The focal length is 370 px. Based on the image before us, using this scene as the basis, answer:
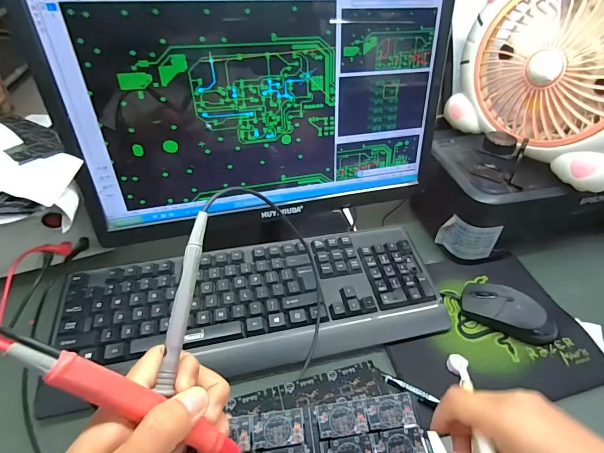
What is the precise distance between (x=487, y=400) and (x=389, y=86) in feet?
1.152

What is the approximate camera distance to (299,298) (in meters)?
0.438

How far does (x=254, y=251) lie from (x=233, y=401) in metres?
0.213

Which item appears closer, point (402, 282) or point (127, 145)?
point (127, 145)

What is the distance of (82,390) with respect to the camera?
0.189m

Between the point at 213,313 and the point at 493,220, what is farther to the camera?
the point at 493,220

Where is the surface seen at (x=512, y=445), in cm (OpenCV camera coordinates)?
(14.5, 15.0, 24.7)

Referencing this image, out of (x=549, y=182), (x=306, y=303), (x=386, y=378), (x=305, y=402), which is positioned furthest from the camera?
(x=549, y=182)

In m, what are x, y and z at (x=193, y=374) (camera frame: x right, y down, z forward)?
(-0.063, 0.087, 0.226)

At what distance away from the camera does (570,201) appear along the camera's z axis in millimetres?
484

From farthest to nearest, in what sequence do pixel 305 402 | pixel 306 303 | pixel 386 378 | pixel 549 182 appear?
pixel 549 182, pixel 306 303, pixel 386 378, pixel 305 402

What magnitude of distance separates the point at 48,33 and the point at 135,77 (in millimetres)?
73

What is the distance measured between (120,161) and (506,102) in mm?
496

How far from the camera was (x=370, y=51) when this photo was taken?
414 millimetres

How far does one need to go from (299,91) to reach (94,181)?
9.76 inches

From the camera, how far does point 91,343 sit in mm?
407

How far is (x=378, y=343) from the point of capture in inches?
16.75

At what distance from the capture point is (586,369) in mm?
403

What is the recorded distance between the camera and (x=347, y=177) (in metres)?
0.497

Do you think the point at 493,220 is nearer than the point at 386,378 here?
No

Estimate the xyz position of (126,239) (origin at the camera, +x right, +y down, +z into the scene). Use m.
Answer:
(-0.214, 0.015, 0.472)

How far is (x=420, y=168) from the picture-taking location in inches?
20.35

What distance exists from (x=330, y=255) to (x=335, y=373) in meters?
0.187
